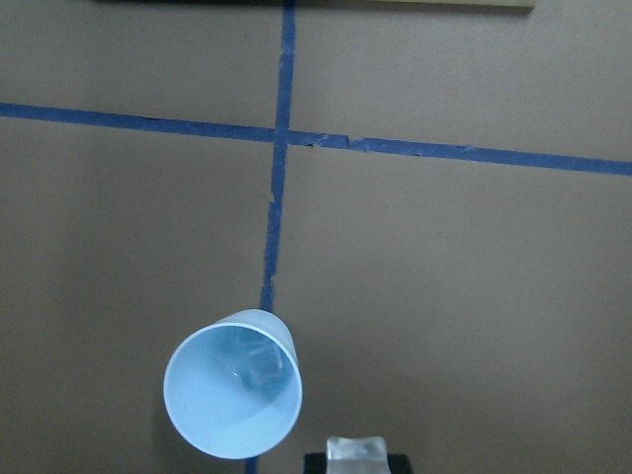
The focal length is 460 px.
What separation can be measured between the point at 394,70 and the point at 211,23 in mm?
134

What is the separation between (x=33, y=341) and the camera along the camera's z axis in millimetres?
338

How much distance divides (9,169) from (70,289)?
0.10 meters

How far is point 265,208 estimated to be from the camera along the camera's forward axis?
33.0 cm

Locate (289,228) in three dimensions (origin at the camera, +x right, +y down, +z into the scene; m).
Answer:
(-0.020, -0.005, 0.331)

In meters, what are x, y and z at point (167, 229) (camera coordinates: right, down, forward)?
(-0.109, -0.004, 0.332)

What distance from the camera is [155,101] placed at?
12.88 inches

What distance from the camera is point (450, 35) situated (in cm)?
32.2

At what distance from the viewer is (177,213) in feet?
1.09

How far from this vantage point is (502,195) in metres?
0.33

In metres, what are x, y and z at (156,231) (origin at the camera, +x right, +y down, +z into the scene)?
(-0.117, -0.003, 0.332)

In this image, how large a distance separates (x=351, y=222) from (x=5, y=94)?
0.27 m

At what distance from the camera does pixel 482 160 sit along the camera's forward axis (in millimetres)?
327

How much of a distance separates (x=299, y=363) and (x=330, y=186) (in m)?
0.13

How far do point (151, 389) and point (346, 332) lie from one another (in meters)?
0.15

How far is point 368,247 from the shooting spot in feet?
1.09

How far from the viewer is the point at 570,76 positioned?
0.32 meters

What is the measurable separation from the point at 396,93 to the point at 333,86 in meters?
0.04
